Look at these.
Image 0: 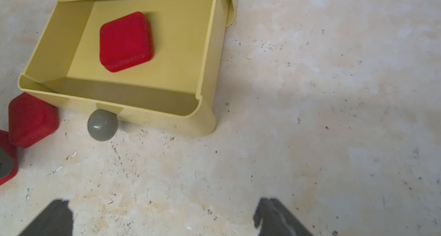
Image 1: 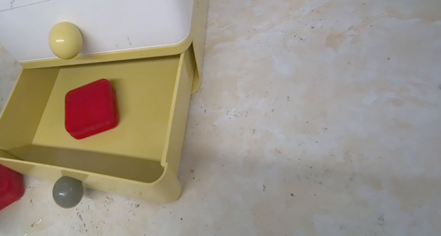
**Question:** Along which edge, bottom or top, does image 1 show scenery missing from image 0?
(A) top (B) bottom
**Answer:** A

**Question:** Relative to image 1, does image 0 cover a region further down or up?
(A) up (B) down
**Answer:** B

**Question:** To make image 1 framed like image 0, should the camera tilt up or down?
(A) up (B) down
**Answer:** B

